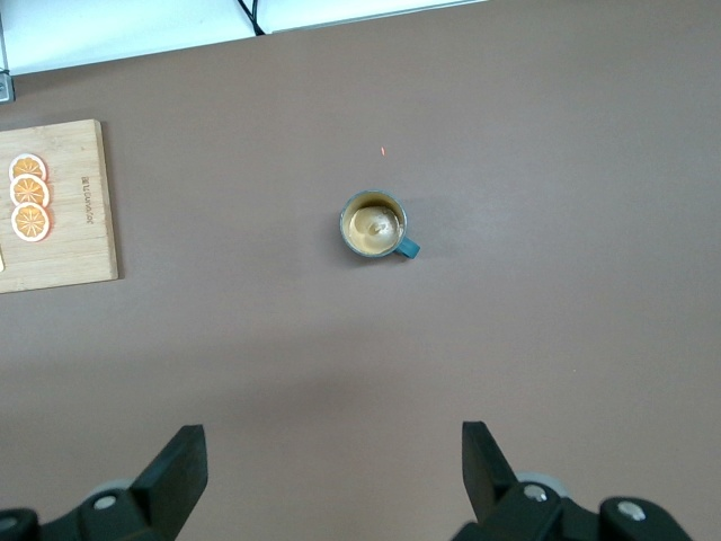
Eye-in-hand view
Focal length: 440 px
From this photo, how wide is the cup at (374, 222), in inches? Close to 3.5 in.
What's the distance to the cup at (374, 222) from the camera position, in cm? About 62.5 cm.
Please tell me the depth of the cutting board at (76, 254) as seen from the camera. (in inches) Estimated at 25.1 in.
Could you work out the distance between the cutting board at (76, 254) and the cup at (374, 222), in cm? Estimated: 44.3 cm.
